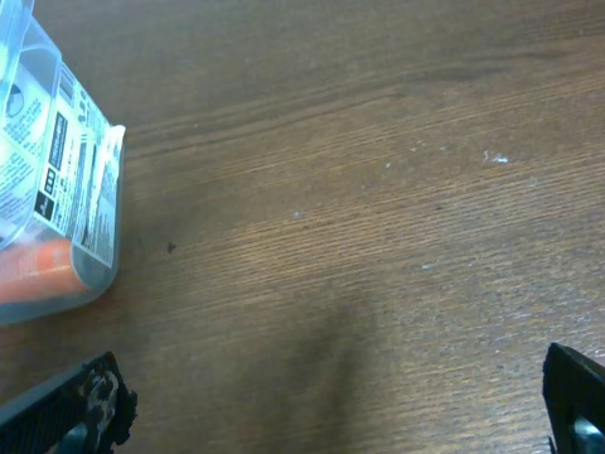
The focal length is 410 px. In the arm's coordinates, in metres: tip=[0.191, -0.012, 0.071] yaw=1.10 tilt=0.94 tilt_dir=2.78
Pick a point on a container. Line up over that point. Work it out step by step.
Container: pixel (20, 143)
Where the gripper would land: (344, 409)
Offset right in the image ≈ -0.112 m
Offset up in the image ≈ 0.082 m
Image right, in the arm's axes = (cos(yaw), sin(yaw)) = (cos(1.10), sin(1.10)) = (0.454, 0.891)
Image up, in the arm's axes = (-sin(yaw), cos(yaw)) = (-0.891, 0.454)
Move = offset right · image right + offset up · image up = -0.112 · (0.454, 0.891) + 0.082 · (-0.891, 0.454) = (-0.124, -0.063) m
Goal = tip + move = (0.191, -0.012) + (-0.124, -0.063) = (0.067, -0.075) m
Length of the move = √((-0.124)² + (-0.063)²) = 0.139 m
Lined up before the move (within 0.02 m)? 0.139 ≥ 0.02, so no
